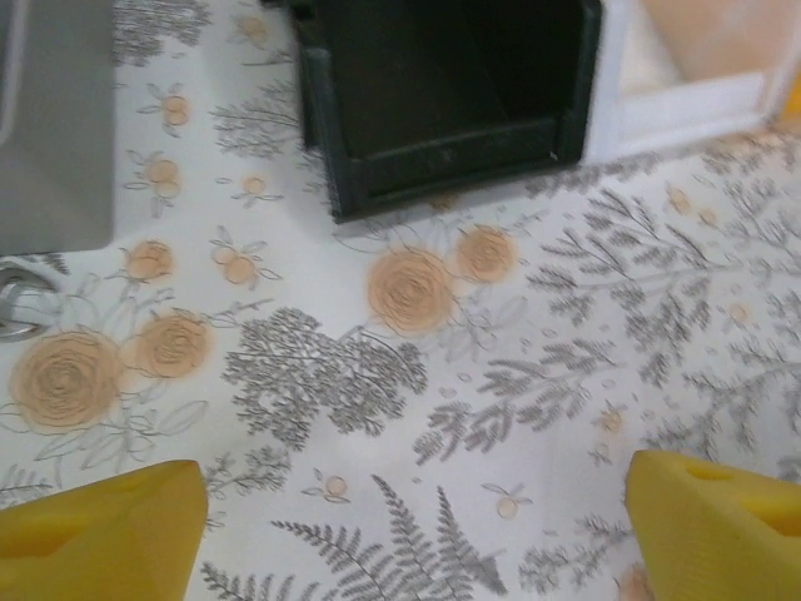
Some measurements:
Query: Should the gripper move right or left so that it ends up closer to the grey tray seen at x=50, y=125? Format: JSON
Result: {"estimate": "left"}
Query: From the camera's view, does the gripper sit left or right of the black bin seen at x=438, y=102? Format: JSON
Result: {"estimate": "left"}
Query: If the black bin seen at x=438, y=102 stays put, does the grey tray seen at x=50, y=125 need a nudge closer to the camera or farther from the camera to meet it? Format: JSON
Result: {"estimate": "farther"}
